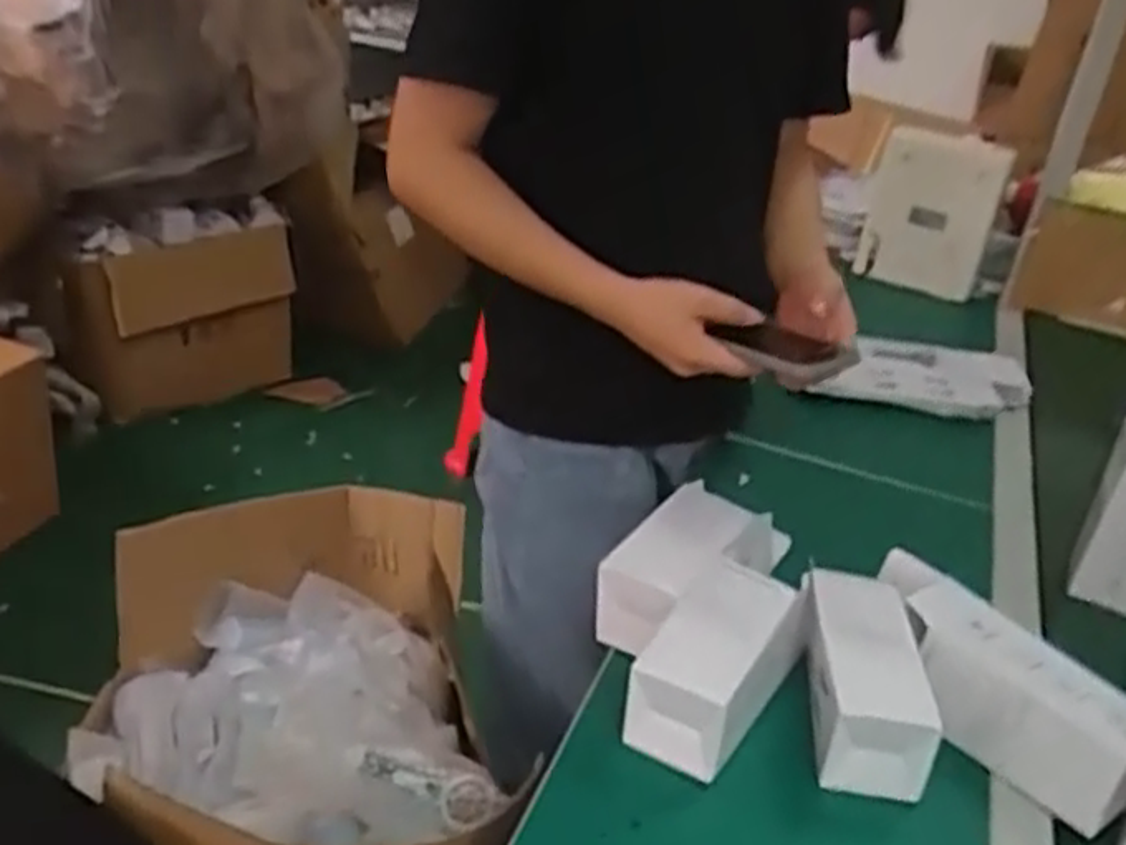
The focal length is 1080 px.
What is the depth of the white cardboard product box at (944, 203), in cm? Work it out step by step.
Opposite edges: (955, 135), (908, 289)
Actual size ≈ 26.8 cm
Apparent size = √((955 − 908)² + (289 − 135)²) = 161 px
Depth = focal length × actual size / apparent size = 1080 × 26.8 / 161 = 179.8 cm
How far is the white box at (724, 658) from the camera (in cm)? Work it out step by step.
Opposite edges: (776, 579), (652, 759)
Actual size ≈ 16.8 cm
Apparent size = √((776 − 652)² + (759 − 579)²) = 219 px
Depth = focal length × actual size / apparent size = 1080 × 16.8 / 219 = 82.8 cm
